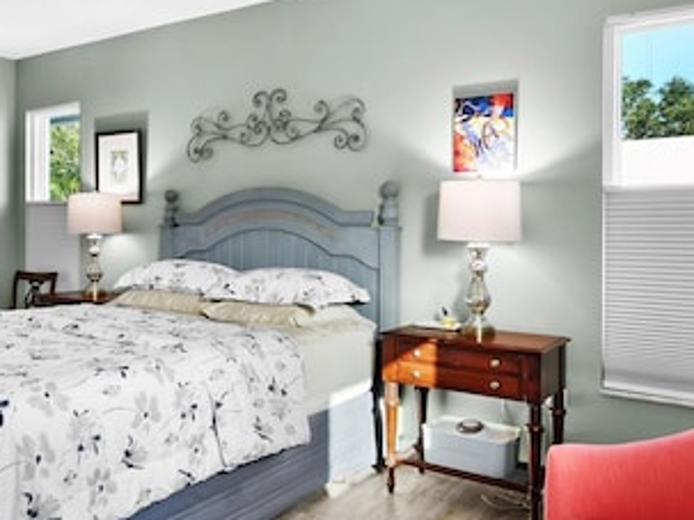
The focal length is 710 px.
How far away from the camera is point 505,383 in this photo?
3.13 m

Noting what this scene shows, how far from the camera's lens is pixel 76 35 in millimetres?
4983

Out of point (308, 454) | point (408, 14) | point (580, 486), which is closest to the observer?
point (580, 486)

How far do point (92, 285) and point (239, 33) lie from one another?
6.59 feet

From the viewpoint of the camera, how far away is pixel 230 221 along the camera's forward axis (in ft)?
14.7

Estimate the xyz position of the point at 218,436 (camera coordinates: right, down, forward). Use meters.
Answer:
(-0.50, 0.67, 2.70)

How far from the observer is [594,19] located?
3350 millimetres

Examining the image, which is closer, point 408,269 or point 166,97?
point 408,269

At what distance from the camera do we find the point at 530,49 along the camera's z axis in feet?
11.5

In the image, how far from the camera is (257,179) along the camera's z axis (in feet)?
14.6

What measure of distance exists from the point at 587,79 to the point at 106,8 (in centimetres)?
296

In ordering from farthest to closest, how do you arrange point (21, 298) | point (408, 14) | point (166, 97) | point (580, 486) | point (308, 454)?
1. point (21, 298)
2. point (166, 97)
3. point (408, 14)
4. point (308, 454)
5. point (580, 486)

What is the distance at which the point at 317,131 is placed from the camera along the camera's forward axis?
13.7 feet

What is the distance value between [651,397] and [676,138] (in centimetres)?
116

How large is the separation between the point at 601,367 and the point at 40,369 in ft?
8.05

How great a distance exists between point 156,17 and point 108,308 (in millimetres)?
2044

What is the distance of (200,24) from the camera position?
4.63 metres

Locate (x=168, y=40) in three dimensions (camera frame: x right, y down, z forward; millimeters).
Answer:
(-1267, -1553, 4789)

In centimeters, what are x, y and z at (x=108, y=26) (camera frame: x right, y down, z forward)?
(-170, -166, 479)

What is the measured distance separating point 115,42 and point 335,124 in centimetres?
210

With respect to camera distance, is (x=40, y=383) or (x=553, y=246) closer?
(x=40, y=383)

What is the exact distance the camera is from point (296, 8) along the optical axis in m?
4.23
